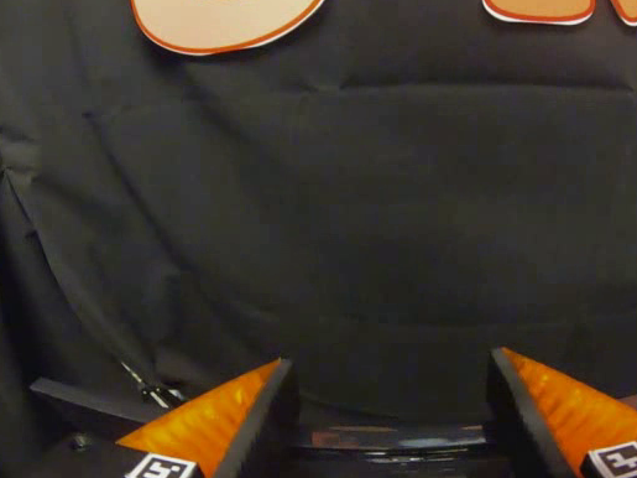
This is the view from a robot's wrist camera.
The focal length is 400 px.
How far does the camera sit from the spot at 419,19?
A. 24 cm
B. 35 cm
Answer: B.
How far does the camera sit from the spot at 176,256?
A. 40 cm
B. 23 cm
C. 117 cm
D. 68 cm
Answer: D.
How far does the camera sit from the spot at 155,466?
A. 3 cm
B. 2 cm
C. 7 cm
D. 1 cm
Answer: C.
